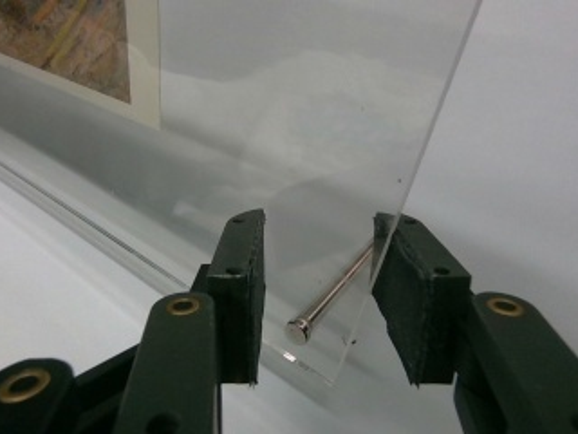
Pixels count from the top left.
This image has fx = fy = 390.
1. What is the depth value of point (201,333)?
6.3 centimeters.
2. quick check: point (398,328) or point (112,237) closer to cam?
Point (398,328).
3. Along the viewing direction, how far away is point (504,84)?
20.7 centimeters.
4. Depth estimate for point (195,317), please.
6.7 centimeters.
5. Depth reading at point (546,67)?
21.1 centimeters.
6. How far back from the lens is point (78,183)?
19.7 centimeters.
